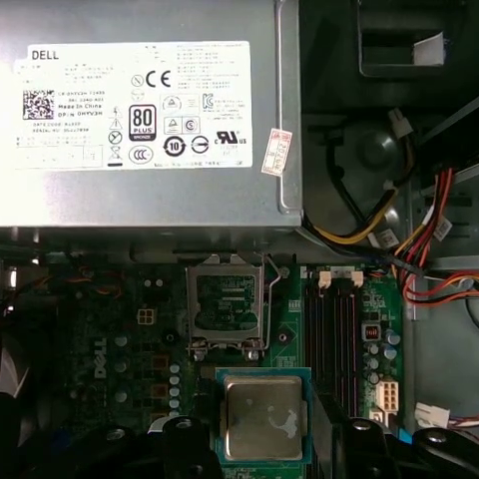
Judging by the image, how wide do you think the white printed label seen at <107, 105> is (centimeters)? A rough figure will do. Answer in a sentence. The true width of the white printed label seen at <107, 105> is 4 centimeters.
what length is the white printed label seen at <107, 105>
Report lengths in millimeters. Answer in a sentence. A ruler laid along the white printed label seen at <107, 105> would read about 75 millimeters.
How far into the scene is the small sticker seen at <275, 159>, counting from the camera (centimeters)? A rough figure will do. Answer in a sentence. The small sticker seen at <275, 159> lies at roughly 13 centimeters from the camera.
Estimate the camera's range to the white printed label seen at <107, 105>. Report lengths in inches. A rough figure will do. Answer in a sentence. The distance between the lens and the white printed label seen at <107, 105> is 5 inches.
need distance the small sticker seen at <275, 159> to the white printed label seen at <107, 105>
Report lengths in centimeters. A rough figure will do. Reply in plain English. Straight-line distance, the small sticker seen at <275, 159> to the white printed label seen at <107, 105>: 6 centimeters.
